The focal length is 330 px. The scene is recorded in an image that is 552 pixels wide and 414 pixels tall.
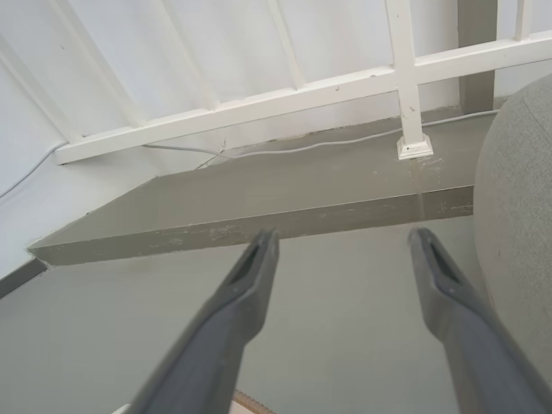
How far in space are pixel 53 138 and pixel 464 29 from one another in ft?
3.24

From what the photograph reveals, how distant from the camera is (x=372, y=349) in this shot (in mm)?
471

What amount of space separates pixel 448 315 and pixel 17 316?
1.07m

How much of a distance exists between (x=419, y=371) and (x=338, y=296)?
181 millimetres

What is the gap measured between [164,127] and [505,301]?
72.8 cm

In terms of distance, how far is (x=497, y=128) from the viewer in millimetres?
312

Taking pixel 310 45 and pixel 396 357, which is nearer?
pixel 396 357

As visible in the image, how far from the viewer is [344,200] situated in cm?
64.4

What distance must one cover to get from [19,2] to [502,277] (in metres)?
1.01

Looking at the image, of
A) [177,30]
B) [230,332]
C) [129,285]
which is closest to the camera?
[230,332]

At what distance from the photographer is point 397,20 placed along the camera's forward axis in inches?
20.92

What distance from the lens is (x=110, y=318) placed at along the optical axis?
751 mm

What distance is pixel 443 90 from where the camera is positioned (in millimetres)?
797

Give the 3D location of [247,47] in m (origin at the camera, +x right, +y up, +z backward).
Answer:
(-0.069, 0.407, -0.870)

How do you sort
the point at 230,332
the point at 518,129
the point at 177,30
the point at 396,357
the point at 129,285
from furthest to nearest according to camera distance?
the point at 129,285 → the point at 177,30 → the point at 396,357 → the point at 518,129 → the point at 230,332

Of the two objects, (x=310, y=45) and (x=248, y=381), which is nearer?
(x=248, y=381)

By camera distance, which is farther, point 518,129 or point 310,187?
point 310,187

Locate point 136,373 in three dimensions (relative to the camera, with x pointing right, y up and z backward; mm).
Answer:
(-240, -290, -612)

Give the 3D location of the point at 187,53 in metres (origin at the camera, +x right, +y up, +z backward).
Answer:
(-0.164, 0.290, -0.664)

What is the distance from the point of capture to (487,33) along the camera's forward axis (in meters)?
0.65

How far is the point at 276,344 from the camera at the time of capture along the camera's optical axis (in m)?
0.54

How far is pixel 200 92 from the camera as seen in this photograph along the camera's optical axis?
0.71 meters

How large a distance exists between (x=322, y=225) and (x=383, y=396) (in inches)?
13.51
